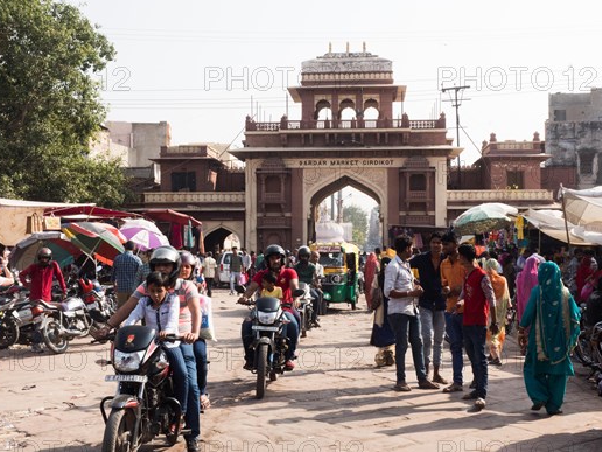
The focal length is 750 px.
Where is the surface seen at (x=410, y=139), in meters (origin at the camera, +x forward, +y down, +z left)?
(34.68, -4.00, -5.06)

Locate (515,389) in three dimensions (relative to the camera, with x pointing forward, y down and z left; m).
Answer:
(7.41, 1.63, -2.14)

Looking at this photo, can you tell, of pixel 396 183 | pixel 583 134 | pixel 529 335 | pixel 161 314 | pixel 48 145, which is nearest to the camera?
pixel 161 314

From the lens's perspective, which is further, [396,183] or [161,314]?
[396,183]

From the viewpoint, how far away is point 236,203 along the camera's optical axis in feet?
117

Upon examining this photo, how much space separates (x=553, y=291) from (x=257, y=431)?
2834 millimetres

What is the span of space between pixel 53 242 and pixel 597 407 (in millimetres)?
9365

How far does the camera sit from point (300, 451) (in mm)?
5142

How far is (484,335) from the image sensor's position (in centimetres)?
673

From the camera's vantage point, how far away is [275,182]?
115 ft

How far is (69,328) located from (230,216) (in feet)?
82.5

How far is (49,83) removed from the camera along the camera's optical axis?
21.8 meters

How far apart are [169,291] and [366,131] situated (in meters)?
29.9

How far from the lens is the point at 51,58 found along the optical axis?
70.3 ft

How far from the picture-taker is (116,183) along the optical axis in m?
27.0

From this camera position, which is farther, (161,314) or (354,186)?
(354,186)

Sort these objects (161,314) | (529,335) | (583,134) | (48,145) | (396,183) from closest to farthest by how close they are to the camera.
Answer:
(161,314), (529,335), (48,145), (396,183), (583,134)

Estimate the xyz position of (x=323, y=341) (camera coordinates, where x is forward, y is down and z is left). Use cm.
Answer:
(1163, 180, -35)

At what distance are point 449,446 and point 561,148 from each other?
127 feet

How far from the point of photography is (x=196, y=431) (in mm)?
5035

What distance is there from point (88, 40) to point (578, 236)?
51.9ft

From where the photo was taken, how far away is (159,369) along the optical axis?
4.79m

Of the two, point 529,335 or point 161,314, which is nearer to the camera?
point 161,314
